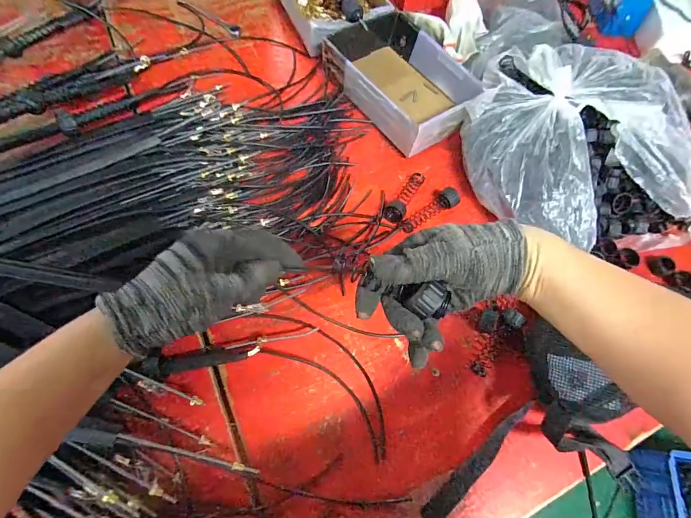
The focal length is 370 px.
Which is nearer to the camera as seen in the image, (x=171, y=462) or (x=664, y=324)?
(x=664, y=324)

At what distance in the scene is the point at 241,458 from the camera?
0.43 metres

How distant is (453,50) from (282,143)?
37.2 centimetres

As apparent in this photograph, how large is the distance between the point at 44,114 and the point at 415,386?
63.1 centimetres

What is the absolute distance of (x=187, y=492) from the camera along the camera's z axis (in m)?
0.40

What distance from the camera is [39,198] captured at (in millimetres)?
462

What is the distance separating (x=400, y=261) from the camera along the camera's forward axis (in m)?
0.26

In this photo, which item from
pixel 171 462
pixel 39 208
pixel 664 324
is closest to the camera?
pixel 664 324

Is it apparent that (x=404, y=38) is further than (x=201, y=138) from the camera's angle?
Yes

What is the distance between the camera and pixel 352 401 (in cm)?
45.8

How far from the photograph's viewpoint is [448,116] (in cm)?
59.0

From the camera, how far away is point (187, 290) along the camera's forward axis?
241 mm

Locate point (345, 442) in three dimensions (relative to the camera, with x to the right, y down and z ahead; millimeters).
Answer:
(0, 218, 441)

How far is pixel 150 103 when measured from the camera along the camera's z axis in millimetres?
605

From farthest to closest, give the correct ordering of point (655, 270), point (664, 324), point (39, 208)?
point (655, 270)
point (39, 208)
point (664, 324)

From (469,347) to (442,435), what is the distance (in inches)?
4.56

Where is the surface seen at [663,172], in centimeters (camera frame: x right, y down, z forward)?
(46.9, -12.7, 52.4)

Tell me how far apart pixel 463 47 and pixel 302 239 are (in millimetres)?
495

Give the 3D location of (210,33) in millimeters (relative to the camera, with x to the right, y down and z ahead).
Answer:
(-257, -434, 705)

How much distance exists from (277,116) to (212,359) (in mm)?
387

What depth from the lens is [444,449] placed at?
440 mm

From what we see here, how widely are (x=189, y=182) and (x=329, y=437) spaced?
374 millimetres

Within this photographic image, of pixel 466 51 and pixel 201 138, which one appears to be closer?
pixel 201 138
